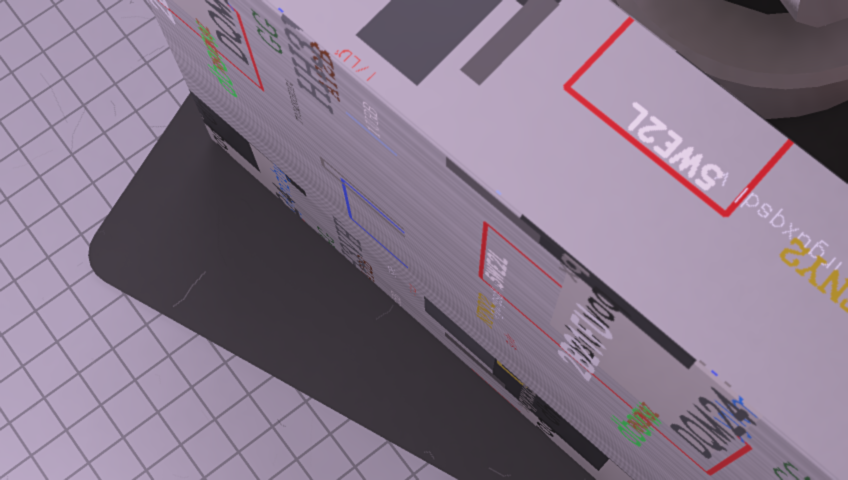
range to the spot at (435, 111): 28 cm.
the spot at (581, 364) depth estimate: 33 cm.
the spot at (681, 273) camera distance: 27 cm.
